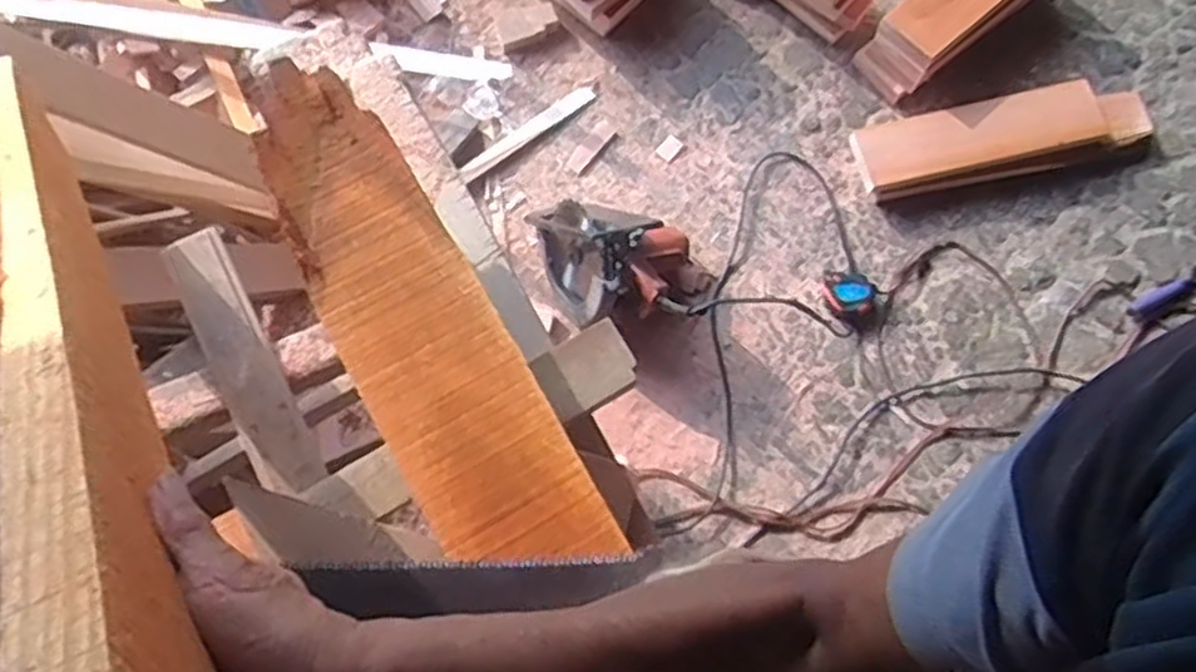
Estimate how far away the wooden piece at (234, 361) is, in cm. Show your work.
Endpoints: (182, 238), (301, 491)
Real span ~ 26.4 cm
Span in pixels = sqrt((301 - 182)**2 + (491 - 238)**2) = 280 px
Focal length ~ 880 px
Depth = focal length * real span / span in pixels = 880 * 26.4 / 280 = 83.0 cm
